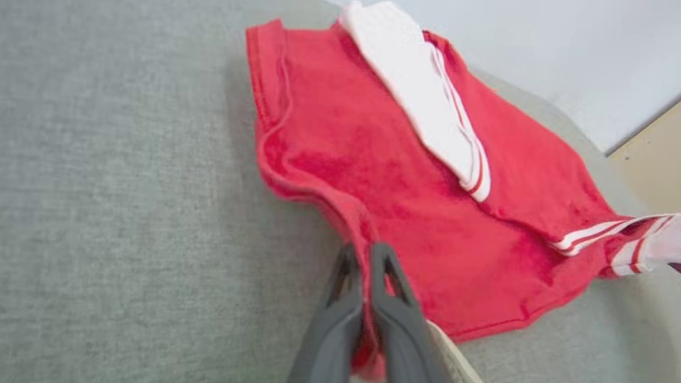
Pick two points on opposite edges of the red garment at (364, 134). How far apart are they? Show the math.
Actual span ≈ 22.3 cm
Endpoints: (247, 34), (563, 304)
Span in pixels = √((563 − 247)² + (304 − 34)²) = 416 px
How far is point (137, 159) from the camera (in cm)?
12.7
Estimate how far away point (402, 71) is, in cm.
19.7
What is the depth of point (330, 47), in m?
0.179
